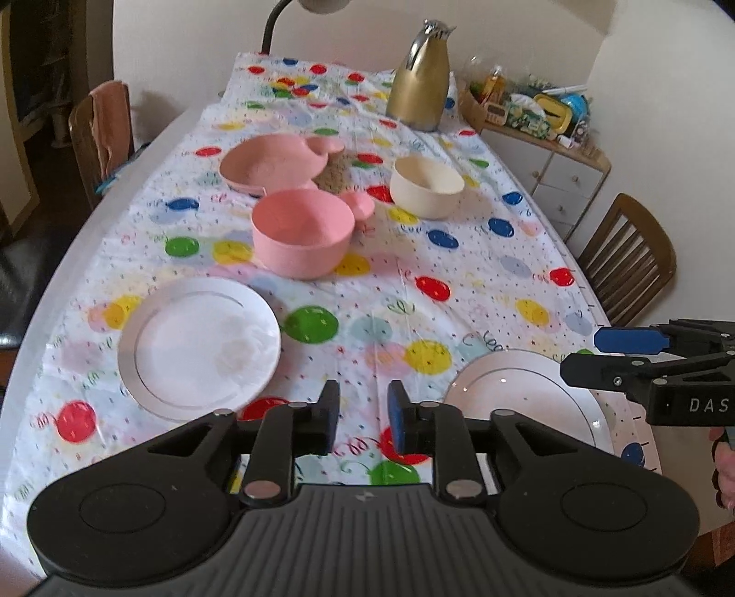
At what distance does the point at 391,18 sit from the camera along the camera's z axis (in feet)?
2.721

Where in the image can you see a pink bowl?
[301,239]

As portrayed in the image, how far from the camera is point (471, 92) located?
92.4 centimetres

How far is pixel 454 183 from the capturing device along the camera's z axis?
0.492 meters

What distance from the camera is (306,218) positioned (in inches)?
15.93

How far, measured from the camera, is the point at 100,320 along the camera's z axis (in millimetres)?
277

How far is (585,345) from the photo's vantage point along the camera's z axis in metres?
0.382

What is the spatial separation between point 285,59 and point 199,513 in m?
1.071

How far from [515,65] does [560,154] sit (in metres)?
0.392

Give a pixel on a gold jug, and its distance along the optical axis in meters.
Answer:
[421,83], 0.655 meters

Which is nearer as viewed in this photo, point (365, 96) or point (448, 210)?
point (448, 210)

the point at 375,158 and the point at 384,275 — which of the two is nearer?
the point at 384,275

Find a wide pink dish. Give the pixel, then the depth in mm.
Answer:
[271,163], 514 mm

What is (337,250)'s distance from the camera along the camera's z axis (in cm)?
34.4

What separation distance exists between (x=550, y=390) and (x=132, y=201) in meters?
0.581

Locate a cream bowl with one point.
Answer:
(427, 186)

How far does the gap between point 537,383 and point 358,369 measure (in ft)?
0.581

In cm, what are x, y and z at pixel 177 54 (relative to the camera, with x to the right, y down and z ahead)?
(-63.6, -86.0, 80.9)

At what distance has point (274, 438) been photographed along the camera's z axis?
0.078 metres

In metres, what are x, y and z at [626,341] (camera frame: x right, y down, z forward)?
(0.203, 0.028, 0.208)

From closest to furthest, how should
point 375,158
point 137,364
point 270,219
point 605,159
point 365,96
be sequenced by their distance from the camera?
point 137,364 < point 270,219 < point 375,158 < point 365,96 < point 605,159
